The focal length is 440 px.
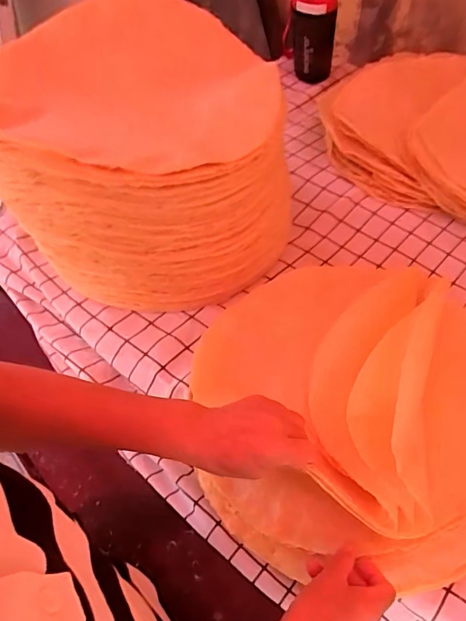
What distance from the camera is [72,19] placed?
2.182ft

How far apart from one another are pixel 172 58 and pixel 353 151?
0.33 m

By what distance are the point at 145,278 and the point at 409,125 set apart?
56.2cm

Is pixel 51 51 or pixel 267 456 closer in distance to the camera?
pixel 267 456

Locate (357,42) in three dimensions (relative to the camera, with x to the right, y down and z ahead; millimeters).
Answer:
(304, -608, 1123)

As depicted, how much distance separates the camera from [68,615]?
7.32 inches

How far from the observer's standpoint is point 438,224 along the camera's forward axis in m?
0.68

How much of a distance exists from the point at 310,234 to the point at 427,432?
0.39m

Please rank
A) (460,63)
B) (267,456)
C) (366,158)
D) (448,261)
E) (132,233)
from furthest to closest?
(460,63) → (366,158) → (448,261) → (132,233) → (267,456)

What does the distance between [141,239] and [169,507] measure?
11.98 inches

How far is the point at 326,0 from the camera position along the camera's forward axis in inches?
35.19

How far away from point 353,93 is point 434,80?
5.73 inches

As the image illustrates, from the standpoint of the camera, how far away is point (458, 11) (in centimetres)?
93.9

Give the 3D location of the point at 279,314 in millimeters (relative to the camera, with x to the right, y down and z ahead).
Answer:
(67, 11, 593)

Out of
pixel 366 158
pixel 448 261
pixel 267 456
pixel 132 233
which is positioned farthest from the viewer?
pixel 366 158

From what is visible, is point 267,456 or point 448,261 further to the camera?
point 448,261

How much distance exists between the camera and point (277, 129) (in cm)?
55.0

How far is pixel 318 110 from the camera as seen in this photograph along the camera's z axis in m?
0.92

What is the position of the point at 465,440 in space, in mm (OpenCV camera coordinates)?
(249, 139, 422)

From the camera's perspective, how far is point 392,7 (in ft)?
3.35

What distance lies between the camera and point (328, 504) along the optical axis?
0.41 metres

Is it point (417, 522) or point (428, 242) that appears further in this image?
point (428, 242)

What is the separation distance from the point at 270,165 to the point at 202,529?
1.394 ft
